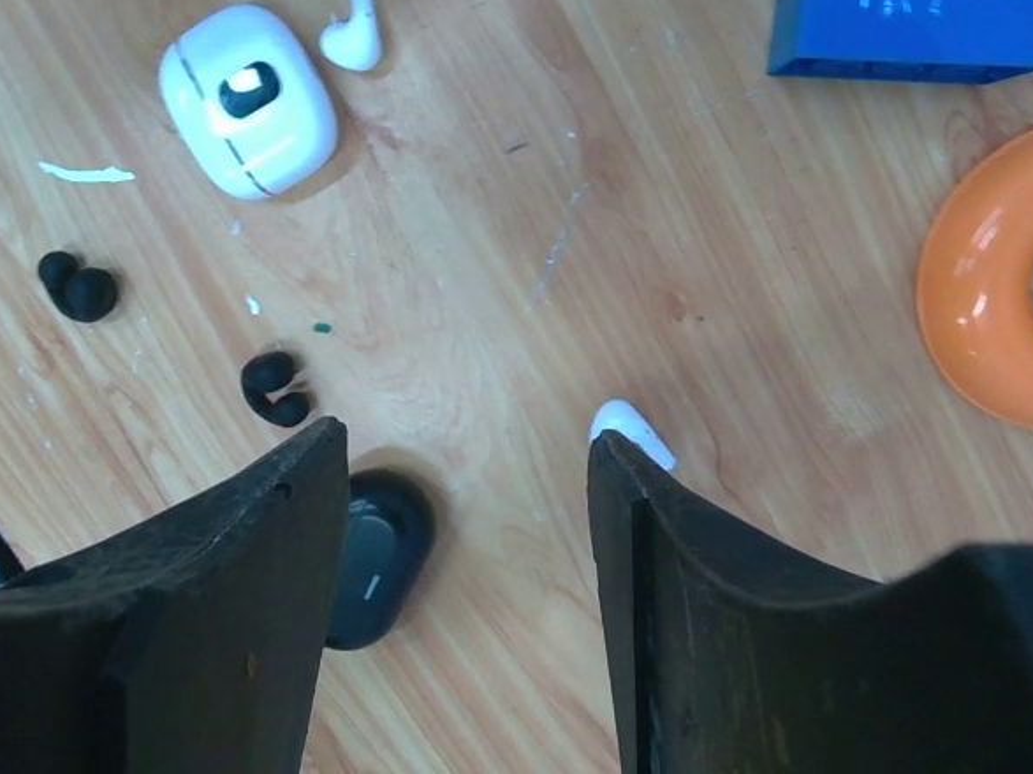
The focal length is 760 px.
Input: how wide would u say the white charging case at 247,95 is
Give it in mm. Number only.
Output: 45
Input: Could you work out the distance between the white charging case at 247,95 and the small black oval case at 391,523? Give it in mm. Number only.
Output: 138
